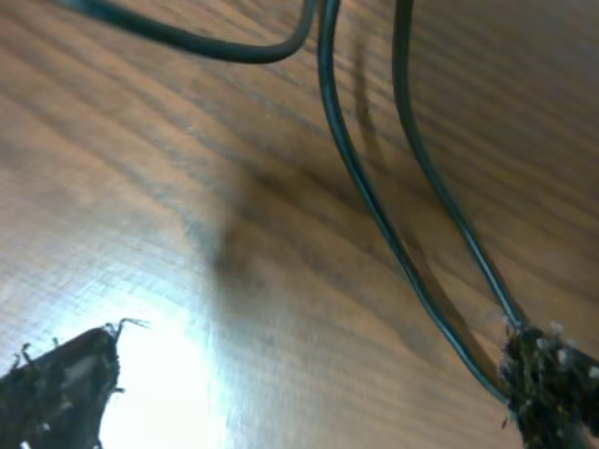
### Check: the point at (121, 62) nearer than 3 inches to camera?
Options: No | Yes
No

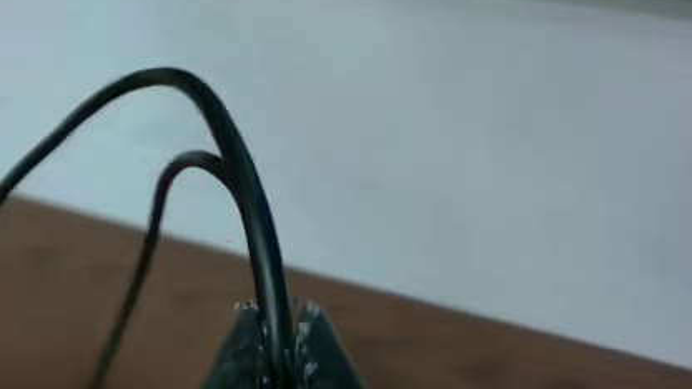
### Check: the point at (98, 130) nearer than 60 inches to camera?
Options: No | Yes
Yes

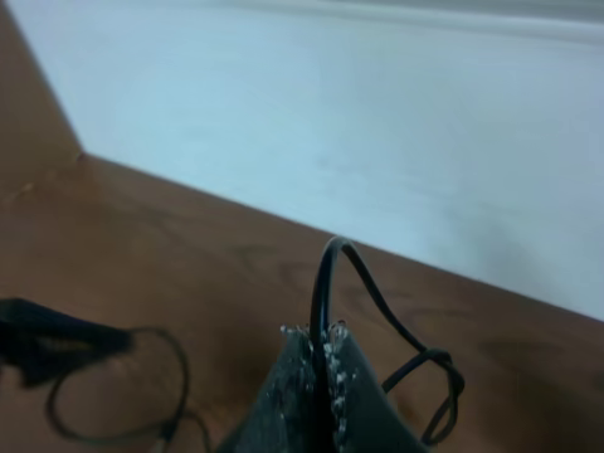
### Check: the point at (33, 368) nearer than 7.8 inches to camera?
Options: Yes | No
No

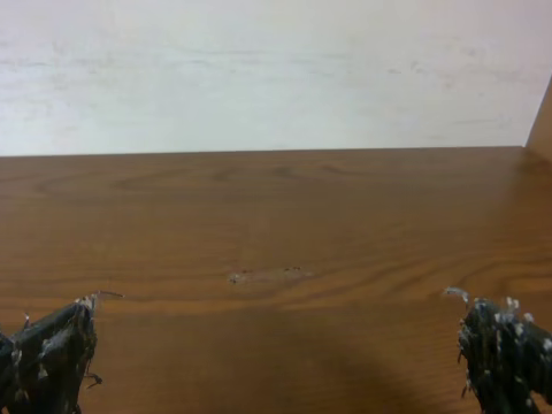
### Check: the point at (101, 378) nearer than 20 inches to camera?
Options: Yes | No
Yes

